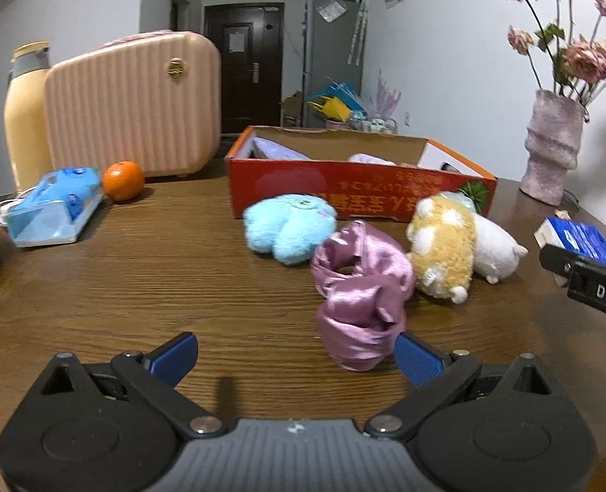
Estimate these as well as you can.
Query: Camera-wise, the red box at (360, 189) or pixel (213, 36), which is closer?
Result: red box at (360, 189)
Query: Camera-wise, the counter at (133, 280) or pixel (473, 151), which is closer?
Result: counter at (133, 280)
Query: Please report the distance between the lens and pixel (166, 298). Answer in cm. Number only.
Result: 22.3
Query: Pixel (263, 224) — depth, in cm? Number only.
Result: 27.1
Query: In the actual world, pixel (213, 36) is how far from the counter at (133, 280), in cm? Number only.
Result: 476.0
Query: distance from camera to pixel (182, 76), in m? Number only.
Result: 0.367
